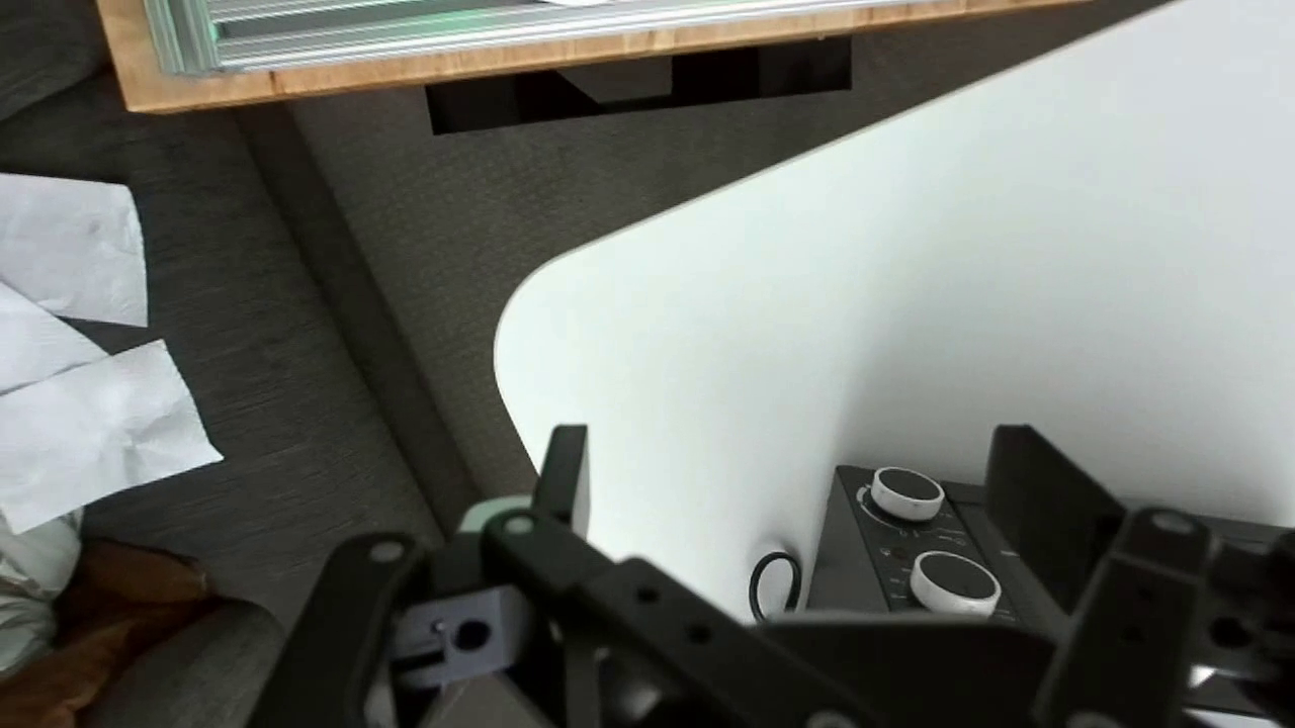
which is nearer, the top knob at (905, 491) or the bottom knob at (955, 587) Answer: Going with the bottom knob.
